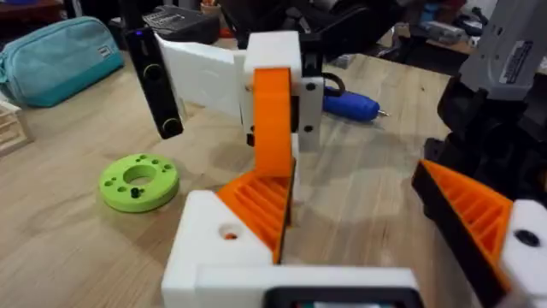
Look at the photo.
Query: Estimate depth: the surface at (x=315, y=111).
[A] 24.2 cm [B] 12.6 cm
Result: A
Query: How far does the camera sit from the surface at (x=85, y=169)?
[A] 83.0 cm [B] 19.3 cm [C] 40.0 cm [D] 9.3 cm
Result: C
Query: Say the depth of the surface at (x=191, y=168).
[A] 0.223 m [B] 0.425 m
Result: B
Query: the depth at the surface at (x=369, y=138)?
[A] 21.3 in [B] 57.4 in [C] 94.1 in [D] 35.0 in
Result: A
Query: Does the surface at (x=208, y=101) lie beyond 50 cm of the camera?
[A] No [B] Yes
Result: A
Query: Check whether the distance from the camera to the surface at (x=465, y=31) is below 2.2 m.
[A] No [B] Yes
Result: B
